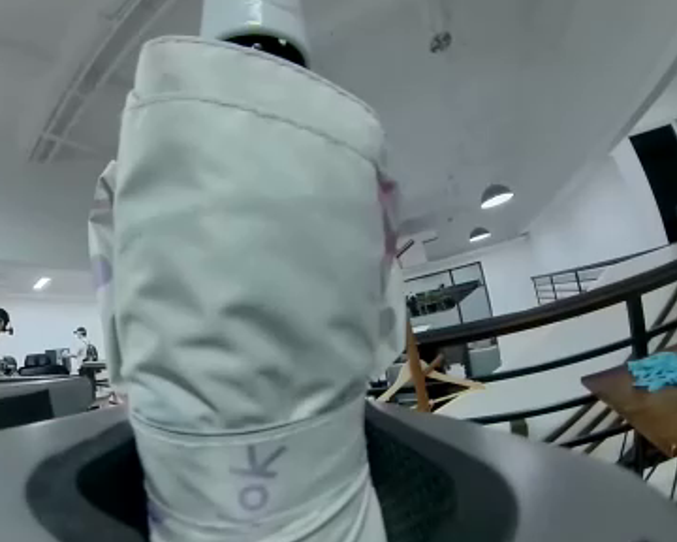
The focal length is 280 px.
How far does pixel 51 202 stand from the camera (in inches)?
98.24

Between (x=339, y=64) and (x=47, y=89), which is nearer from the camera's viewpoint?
(x=47, y=89)

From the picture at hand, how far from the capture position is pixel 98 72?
1.587m

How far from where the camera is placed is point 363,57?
269.4 centimetres

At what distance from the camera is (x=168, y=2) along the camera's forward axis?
1.339m

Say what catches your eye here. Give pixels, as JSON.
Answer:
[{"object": "folded white umbrella", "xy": [249, 309]}]

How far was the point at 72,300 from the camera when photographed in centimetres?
464.5

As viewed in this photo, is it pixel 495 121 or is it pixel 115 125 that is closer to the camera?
pixel 115 125

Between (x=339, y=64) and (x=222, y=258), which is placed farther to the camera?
(x=339, y=64)

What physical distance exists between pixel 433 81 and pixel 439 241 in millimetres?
4425

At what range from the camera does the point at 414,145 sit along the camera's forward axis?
14.941ft

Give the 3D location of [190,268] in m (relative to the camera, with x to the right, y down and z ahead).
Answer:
(-0.037, -0.001, 0.065)

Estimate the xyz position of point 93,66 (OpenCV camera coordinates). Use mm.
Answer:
(-1988, -1800, 1501)

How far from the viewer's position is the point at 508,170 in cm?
571.0

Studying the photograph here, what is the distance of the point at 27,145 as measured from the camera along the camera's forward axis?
182.3cm

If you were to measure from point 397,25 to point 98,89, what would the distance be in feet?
9.844

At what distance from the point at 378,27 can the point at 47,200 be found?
452.2 centimetres

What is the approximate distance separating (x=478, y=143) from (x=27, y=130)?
6.611m
